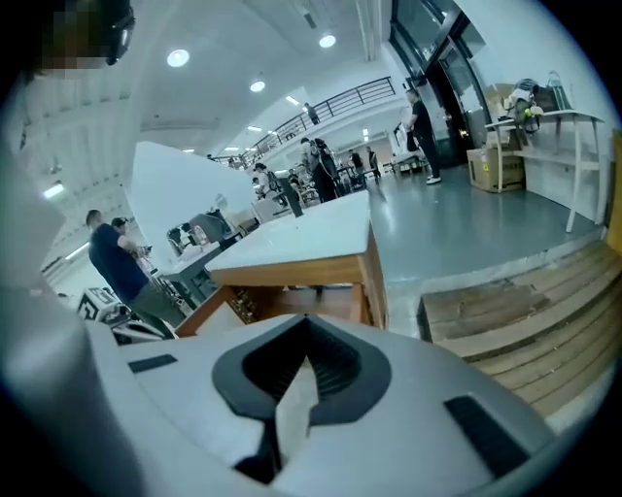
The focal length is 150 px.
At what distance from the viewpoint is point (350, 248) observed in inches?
9.43

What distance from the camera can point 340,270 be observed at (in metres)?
0.277

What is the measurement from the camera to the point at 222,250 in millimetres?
1135

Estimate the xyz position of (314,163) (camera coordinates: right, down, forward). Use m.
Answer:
(0.075, -1.370, 2.263)

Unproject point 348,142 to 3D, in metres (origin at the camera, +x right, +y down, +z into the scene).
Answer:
(1.403, -3.780, 4.629)

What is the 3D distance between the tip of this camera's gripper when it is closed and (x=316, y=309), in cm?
54.0

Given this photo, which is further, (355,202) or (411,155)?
(411,155)

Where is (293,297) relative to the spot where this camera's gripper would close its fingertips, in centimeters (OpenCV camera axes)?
(-7.9, 21.1, 61.5)

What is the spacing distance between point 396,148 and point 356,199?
18.745 feet

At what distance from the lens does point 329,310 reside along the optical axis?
567 mm

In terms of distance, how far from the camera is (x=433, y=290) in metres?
0.624

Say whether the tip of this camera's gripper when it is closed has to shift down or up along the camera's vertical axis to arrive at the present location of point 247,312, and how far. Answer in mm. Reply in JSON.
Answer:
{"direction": "down", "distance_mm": 249}

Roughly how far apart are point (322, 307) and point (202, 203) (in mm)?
3933

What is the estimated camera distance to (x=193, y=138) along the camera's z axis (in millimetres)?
3502

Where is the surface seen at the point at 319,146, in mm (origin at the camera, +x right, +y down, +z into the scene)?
(160, -1714, 2243)

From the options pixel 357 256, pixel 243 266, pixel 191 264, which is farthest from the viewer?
pixel 191 264

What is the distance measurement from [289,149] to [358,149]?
267.5 cm

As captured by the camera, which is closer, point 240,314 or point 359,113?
point 240,314

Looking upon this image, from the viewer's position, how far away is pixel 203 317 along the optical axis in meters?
0.437

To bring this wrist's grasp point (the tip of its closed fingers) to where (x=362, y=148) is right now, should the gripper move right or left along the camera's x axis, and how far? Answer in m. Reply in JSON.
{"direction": "right", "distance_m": 1.917}

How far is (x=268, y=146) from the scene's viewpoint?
5321 millimetres

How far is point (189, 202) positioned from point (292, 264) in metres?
3.865

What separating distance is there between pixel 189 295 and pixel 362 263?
72.77 inches

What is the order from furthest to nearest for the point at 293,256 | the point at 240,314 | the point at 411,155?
the point at 411,155, the point at 240,314, the point at 293,256

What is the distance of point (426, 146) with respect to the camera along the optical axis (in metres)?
1.703

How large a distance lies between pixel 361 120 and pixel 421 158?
262.5cm

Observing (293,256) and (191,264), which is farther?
(191,264)
